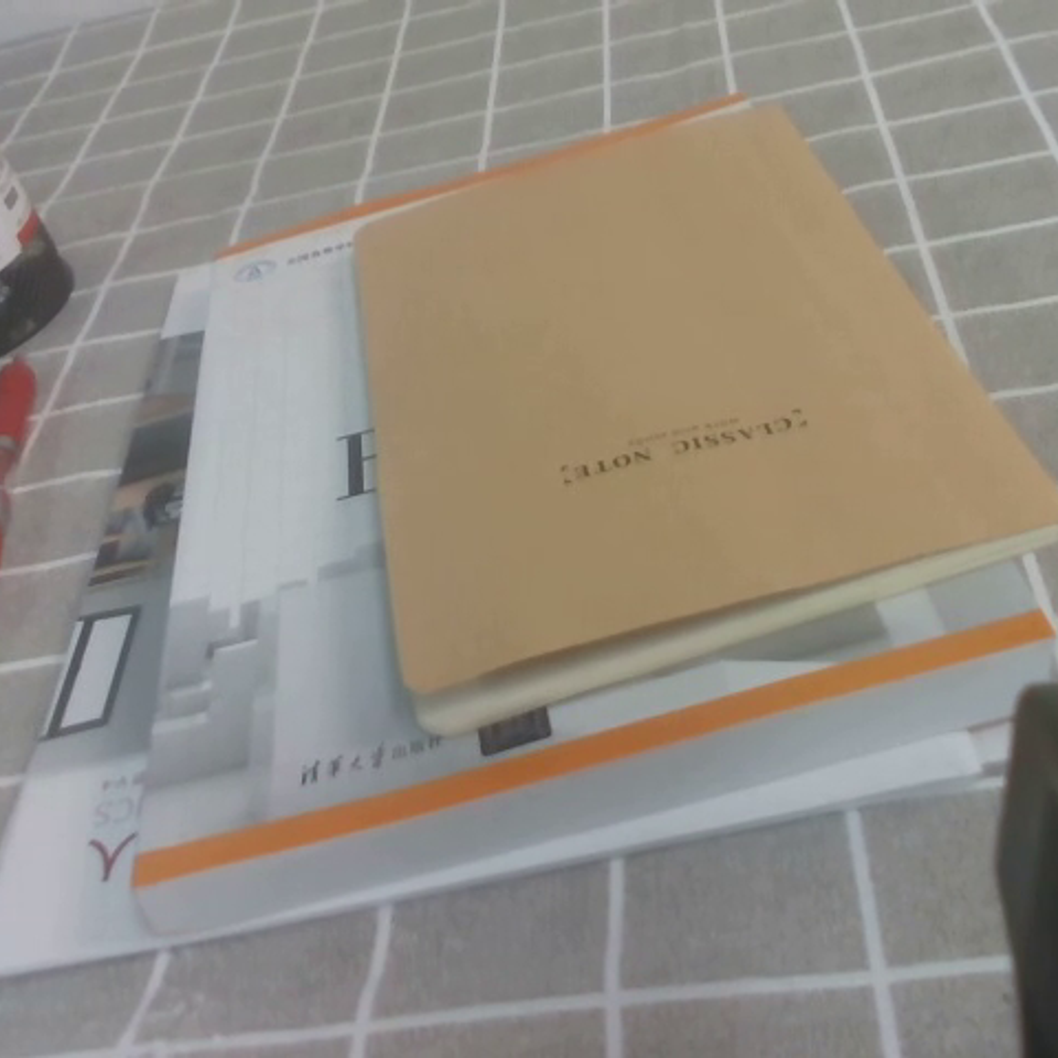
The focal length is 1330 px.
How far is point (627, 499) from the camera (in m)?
0.31
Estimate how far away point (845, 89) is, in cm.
50.5
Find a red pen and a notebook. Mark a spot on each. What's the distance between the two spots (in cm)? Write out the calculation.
Red pen: pixel (14, 386), depth ≈ 47.2 cm
Notebook: pixel (682, 430), depth ≈ 32.9 cm
Offset across the image ≈ 22.8 cm
Depth offset = 47.2 − 32.9 = 14.3 cm
Distance = √(offset across the image² + depth offset²) = √(22.8² + 14.3²) = 26.9 cm
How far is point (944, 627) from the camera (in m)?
0.28
